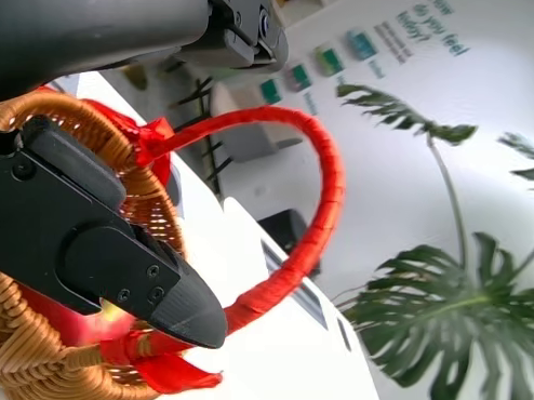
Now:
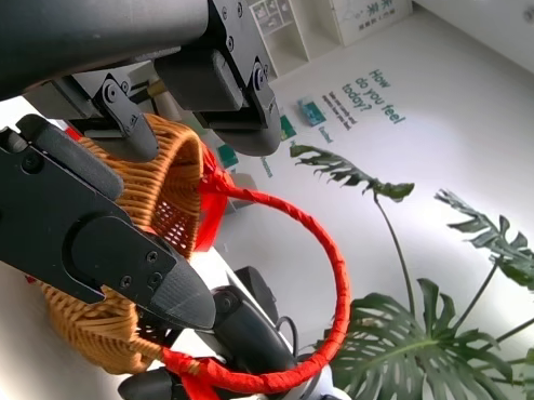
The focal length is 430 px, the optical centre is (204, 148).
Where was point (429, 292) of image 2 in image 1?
[486, 246]
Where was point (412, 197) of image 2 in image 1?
[472, 140]
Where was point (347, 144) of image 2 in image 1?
[401, 79]
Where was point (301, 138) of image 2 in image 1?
[348, 74]
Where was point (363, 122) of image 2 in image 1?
[420, 55]
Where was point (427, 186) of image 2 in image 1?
[491, 127]
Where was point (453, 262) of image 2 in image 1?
[513, 208]
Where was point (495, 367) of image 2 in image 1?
out of view
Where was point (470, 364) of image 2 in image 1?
[528, 325]
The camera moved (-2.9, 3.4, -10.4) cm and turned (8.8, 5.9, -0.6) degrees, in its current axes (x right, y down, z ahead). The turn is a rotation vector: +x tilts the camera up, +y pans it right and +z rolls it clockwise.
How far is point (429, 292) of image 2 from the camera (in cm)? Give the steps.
Match in image 1: (486, 246)
Lens distortion: small
Without the rotation = (486, 246) rotated by (-8.8, -5.9, 0.6) degrees = (436, 313)
Disparity in y = 313 − 292 = 21 px
Pixels from centre = 313 − 148 = 165 px
Depth = (focal length × move down − pixels from centre × move ahead) / disparity = (430 × 3.4 − 165 × (-10.4)) / 21 = (1462 − (-1716)) / 21 = 3178 / 21 = 151.3 cm
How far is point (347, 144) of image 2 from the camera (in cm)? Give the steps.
Match in image 1: (401, 79)
Lens distortion: small
Without the rotation = (401, 79) rotated by (-8.8, -5.9, 0.6) degrees = (348, 149)
Disparity in y = 149 − 144 = 5 px, too small to triangulate
Depth by eye ≈ 327.0 cm
